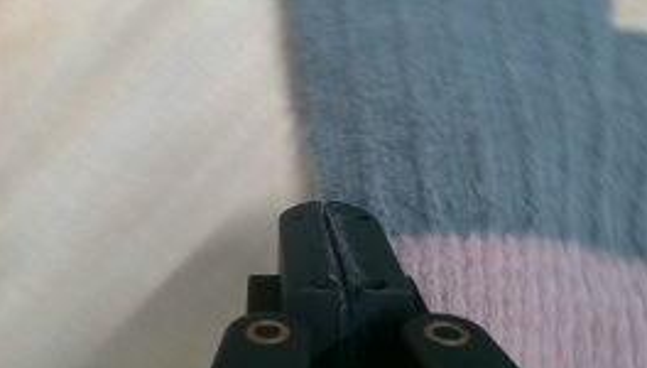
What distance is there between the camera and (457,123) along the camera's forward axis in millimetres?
116

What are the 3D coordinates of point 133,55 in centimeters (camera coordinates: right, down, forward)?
(-4.6, -3.1, 12.7)

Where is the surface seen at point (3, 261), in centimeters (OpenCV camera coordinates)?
(-6.9, 1.7, 10.8)

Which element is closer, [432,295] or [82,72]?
[432,295]

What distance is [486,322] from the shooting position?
0.101 m

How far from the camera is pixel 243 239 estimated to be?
0.393 feet

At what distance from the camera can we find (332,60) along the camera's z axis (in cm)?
12.7

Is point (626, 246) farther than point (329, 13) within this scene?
No

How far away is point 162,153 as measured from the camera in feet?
0.400

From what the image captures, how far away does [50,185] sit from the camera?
115mm

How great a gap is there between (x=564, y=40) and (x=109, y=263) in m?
0.118

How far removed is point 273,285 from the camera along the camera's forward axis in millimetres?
88

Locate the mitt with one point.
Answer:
(503, 150)

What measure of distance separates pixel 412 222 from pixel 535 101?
43mm

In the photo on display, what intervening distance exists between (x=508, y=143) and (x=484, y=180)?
0.012 metres

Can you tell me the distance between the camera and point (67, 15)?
0.127m
